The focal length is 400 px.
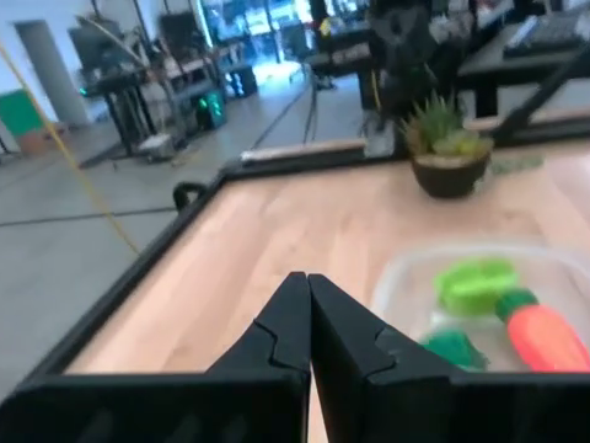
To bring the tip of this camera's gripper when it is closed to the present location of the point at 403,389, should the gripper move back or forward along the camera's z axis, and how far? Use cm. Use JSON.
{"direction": "back", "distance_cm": 6.1}

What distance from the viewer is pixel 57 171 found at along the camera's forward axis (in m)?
4.997

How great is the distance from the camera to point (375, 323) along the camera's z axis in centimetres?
7.6

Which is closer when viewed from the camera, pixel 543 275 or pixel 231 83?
pixel 543 275

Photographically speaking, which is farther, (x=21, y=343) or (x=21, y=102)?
(x=21, y=102)

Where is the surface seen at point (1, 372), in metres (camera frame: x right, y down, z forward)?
(-1.380, 0.709, 1.778)

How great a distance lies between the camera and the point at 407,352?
0.212 feet

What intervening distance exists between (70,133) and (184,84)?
2.185 metres

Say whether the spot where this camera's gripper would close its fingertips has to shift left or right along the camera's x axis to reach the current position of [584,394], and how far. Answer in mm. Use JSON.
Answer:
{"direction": "right", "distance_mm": 22}

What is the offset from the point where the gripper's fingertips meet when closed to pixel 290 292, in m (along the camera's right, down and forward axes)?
(-0.006, -0.004, -0.017)

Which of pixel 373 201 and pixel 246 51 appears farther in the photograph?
pixel 246 51

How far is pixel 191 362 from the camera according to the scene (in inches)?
14.92

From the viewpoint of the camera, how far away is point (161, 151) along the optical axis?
4411mm

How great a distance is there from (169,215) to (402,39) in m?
2.757

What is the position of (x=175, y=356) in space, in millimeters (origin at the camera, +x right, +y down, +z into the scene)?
(-120, 135, 390)

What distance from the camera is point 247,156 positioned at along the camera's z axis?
876mm

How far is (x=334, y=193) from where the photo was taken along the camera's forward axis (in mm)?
656

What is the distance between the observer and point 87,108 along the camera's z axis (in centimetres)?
554.6

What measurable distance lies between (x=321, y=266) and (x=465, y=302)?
18.5 cm

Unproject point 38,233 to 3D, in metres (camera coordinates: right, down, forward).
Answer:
(-2.192, 0.100, 3.269)

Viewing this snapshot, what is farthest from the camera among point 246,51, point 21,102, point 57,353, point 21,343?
point 21,102

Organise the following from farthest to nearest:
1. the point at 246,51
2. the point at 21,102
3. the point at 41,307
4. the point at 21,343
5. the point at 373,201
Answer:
the point at 21,102
the point at 246,51
the point at 41,307
the point at 21,343
the point at 373,201

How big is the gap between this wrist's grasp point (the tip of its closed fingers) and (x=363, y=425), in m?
0.049

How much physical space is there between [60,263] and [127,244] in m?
0.474

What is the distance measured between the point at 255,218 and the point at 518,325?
1.363ft

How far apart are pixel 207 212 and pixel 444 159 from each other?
0.394m

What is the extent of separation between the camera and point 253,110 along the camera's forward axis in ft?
17.346
